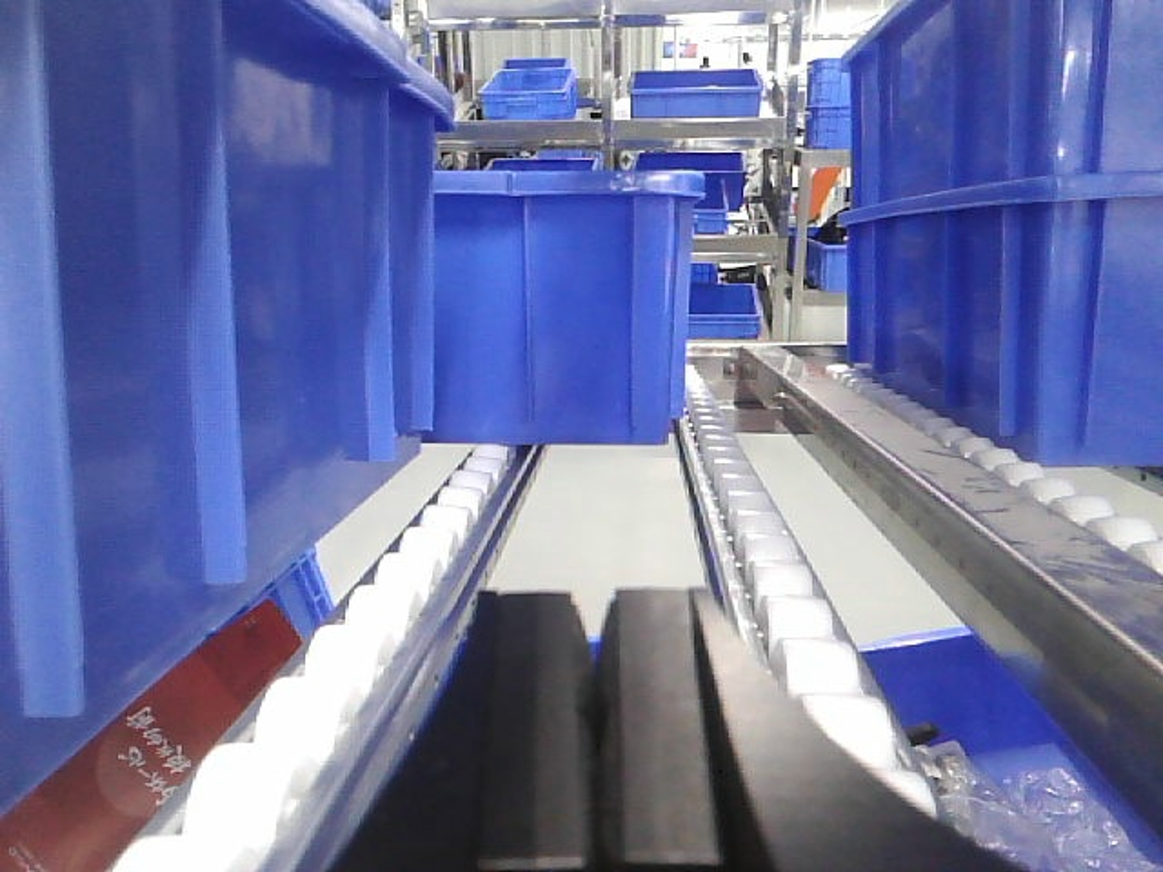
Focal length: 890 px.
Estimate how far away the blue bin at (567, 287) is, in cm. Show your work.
True size ≈ 17.0 cm
Edge pixels: (566, 441), (569, 174)
Apparent size = √((569 − 566)² + (441 − 174)²) = 267 px
Distance = focal length × true size ÷ apparent size = 890 × 17.0 ÷ 267 = 56.7 cm
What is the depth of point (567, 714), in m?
0.087
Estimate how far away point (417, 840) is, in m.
0.070
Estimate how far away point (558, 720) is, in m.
0.086
